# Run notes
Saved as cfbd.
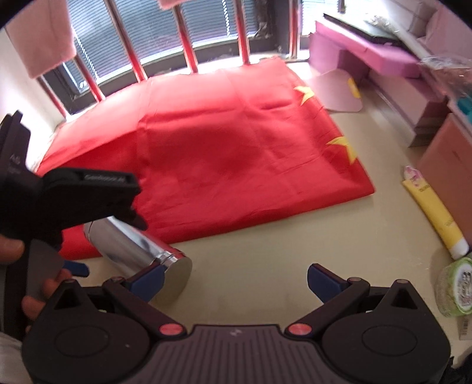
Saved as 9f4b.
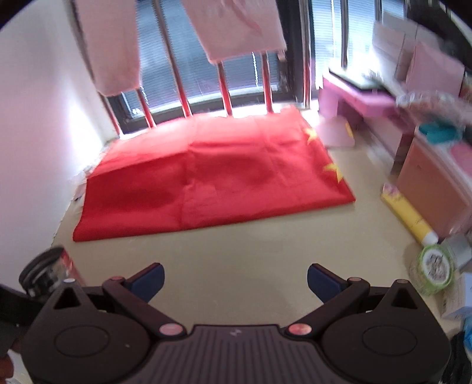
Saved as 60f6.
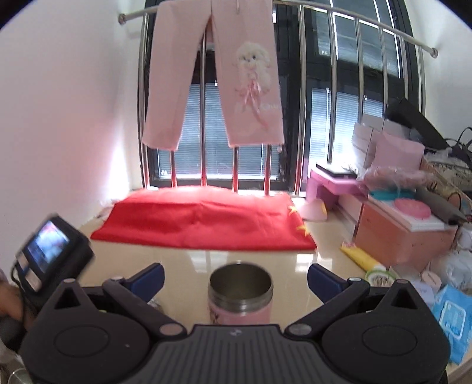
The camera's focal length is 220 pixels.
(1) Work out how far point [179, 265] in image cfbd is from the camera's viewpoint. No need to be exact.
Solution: Approx. 22 cm.
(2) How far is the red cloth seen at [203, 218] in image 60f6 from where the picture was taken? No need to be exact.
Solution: Approx. 66 cm.
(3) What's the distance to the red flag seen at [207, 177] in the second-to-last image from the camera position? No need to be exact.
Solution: Approx. 48 cm.
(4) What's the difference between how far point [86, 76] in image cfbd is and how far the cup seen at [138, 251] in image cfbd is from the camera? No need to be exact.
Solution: Approx. 16 cm.
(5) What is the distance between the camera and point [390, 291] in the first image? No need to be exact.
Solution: Approx. 7 cm.
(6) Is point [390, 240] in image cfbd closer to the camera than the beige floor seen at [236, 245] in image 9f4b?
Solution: Yep.
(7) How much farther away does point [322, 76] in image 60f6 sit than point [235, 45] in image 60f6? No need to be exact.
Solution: Approx. 12 cm.
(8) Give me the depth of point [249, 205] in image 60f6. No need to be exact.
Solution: Approx. 74 cm.
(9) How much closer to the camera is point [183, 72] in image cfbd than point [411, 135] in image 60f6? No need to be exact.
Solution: 14 cm.
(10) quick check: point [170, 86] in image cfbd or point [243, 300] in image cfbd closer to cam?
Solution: Point [243, 300] in image cfbd.
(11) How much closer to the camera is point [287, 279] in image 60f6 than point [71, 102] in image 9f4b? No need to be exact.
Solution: 11 cm.
